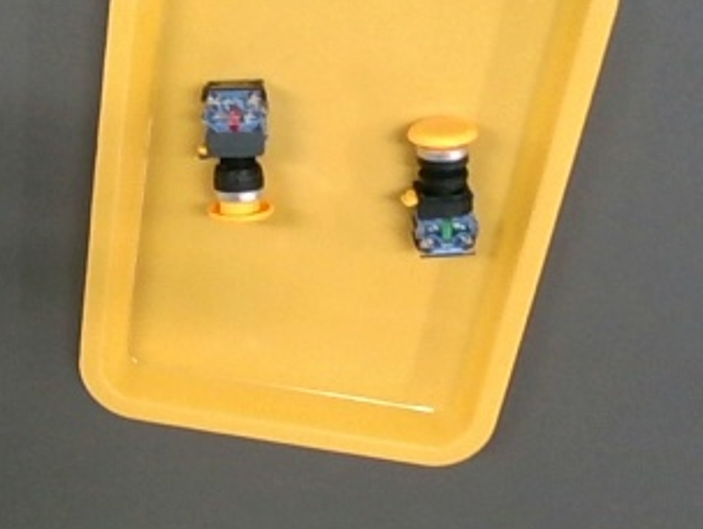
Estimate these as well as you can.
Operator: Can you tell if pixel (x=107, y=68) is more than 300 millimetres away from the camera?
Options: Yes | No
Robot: Yes
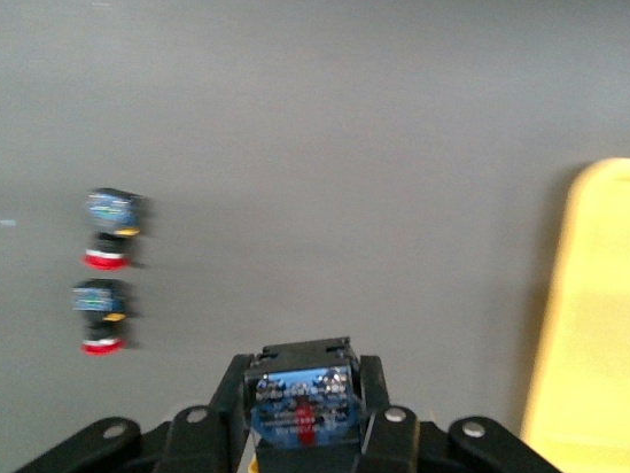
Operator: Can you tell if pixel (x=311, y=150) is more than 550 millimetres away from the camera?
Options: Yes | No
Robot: No
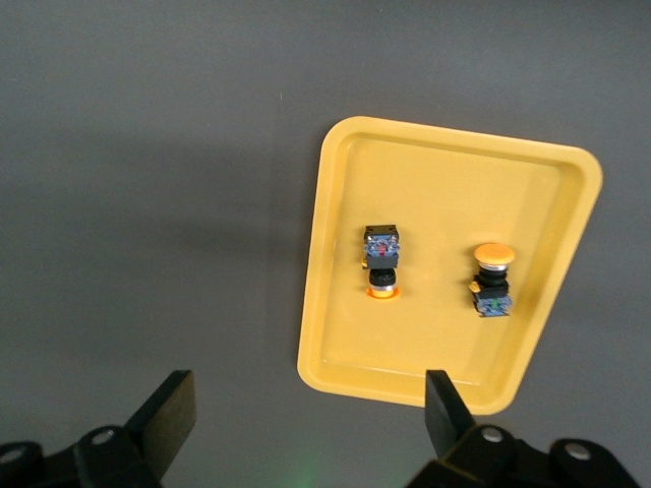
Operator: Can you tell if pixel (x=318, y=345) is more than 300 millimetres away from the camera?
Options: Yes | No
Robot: Yes
